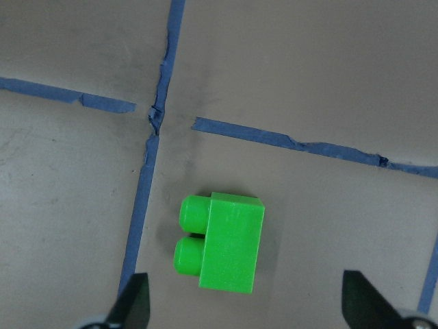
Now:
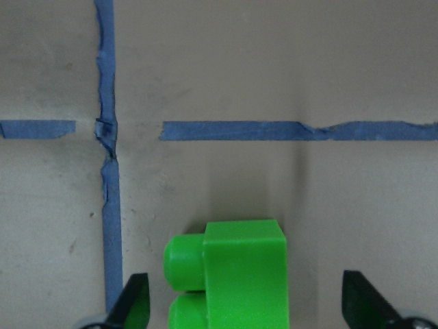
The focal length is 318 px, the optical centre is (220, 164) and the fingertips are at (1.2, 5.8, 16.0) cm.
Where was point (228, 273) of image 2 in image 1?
[223, 224]
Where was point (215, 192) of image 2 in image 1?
[221, 172]
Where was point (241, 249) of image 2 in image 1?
[235, 209]
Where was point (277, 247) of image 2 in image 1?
[258, 212]
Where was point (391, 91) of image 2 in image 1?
[352, 127]
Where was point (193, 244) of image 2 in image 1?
[203, 201]
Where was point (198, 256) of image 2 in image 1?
[205, 209]
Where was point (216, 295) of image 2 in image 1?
[212, 238]
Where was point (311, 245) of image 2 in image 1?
[279, 220]
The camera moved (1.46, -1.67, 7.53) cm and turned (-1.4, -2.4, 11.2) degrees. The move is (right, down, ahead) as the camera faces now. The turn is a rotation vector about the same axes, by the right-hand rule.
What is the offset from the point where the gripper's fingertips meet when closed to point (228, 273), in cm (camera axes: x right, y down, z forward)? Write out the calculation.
In image 1: (223, 224)
Lens distortion: small
With the camera's turn undone = (223, 224) rotated by (1.4, 2.4, -11.2) degrees = (247, 213)
Disparity in y = 213 − 273 = -60 px
Pixels from centre = 213 − 164 = 49 px
Depth = (focal length × move down − pixels from centre × move ahead) ÷ disparity = (318 × (-1.67) − 49 × 7.53) ÷ (-60) = (-531.06 − 368.97) ÷ (-60) = -900.03 ÷ (-60) = 15.0 cm
Right of the camera = (x − centre x) × depth ÷ focal length = (228 − 220) × 15.0 ÷ 318 = 0.4 cm
Down from the camera = (y − centre y) × depth ÷ focal length = (273 − 164) × 15.0 ÷ 318 = 5.1 cm
From the fingertips = (right, down, depth) − fingertips = (0.4, 5.1, 15.0) − (1.2, 5.8, 16.0) = (-0.8, -0.7, -1.0) cm
Between the fingers? yes
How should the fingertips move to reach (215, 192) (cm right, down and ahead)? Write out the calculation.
In image 1: (221, 172)
Lens distortion: small
With the camera's turn undone = (221, 172) rotated by (1.4, 2.4, -11.2) degrees = (235, 163)
Disparity in y = 163 − 192 = -29 px
Pixels from centre = 163 − 164 = -1 px
Depth = (focal length × move down − pixels from centre × move ahead) ÷ disparity = (318 × (-1.67) − (-1) × 7.53) ÷ (-29) = (-531.06 − (-7.53)) ÷ (-29) = -523.53 ÷ (-29) = 18.1 cm
Right of the camera = (x − centre x) × depth ÷ focal length = (215 − 220) × 18.1 ÷ 318 = -0.3 cm
Down from the camera = (y − centre y) × depth ÷ focal length = (192 − 164) × 18.1 ÷ 318 = 1.6 cm
From the fingertips = (right, down, depth) − fingertips = (-0.3, 1.6, 18.1) − (1.2, 5.8, 16.0) = (-1.5, -4.2, 2.1) cm
Between the fingers? no
